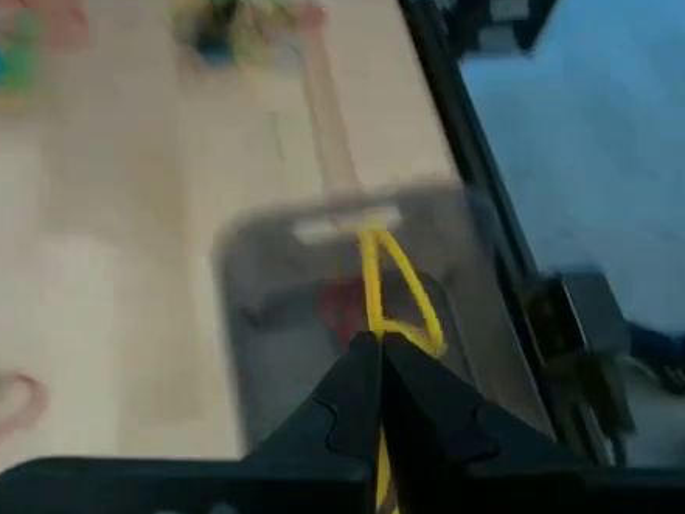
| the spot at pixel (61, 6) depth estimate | 40.3 centimetres |
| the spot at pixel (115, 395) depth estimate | 27.4 centimetres |
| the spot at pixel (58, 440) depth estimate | 26.2 centimetres |
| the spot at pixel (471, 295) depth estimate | 31.5 centimetres |
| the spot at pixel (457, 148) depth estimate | 36.6 centimetres |
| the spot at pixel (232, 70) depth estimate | 38.2 centimetres |
